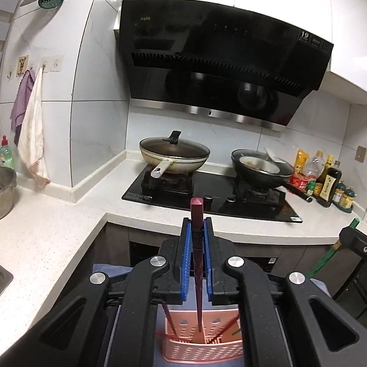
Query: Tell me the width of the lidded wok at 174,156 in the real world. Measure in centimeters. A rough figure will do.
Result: 18 cm
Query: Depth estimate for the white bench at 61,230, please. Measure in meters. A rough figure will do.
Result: 0.47 m
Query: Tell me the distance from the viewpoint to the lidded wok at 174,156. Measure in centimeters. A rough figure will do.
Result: 78 cm
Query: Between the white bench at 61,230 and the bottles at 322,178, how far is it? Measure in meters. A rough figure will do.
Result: 1.26 m
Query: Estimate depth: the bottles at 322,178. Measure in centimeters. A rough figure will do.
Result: 100 cm
